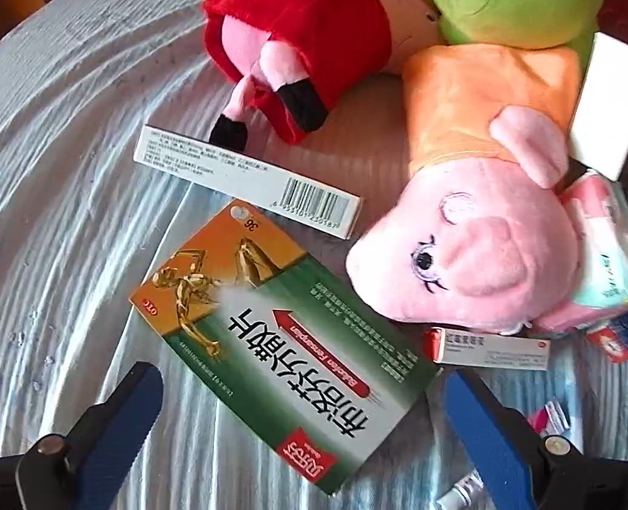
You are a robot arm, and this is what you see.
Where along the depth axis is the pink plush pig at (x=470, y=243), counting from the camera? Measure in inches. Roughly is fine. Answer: 6 in
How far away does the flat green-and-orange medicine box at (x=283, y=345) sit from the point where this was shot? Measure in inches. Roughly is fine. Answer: 7 in
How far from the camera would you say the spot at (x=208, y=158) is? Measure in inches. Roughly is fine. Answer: 8 in
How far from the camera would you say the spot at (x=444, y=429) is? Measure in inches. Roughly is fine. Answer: 7 in
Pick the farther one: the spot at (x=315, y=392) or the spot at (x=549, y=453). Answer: the spot at (x=315, y=392)
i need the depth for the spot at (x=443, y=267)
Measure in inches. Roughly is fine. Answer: 6 in
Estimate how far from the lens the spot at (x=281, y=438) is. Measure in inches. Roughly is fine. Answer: 6 in
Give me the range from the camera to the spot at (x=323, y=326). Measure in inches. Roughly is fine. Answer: 7 in
